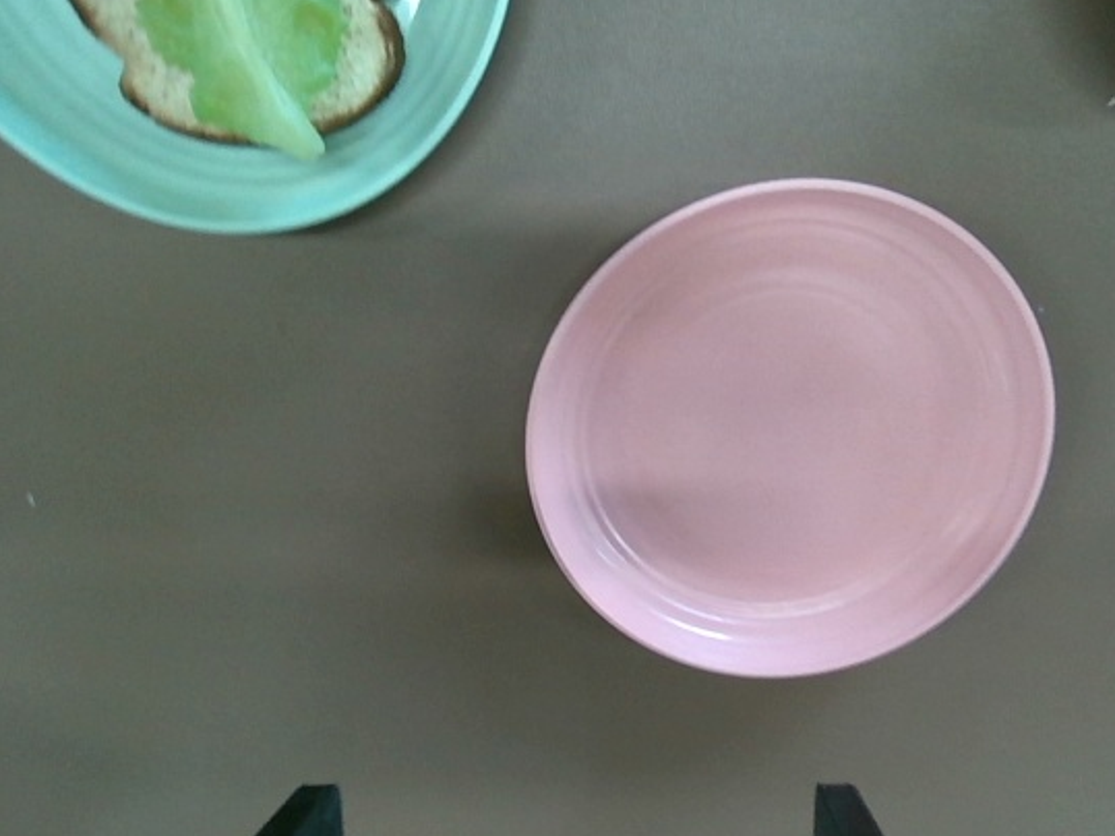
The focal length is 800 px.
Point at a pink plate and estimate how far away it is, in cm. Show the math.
Position in the image: (793, 406)
Opposite edges: (528, 428), (1051, 428)
Size in the image = 1051 - 528 = 523 px
Real size ≈ 19.7 cm
Distance from the camera = focal length * real size / size in the image = 800 * 19.7 / 523 = 30.1 cm
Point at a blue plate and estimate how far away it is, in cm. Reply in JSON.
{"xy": [38, 75], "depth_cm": 26.3}
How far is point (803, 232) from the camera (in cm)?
28.0
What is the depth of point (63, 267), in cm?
29.9
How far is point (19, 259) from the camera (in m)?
0.30
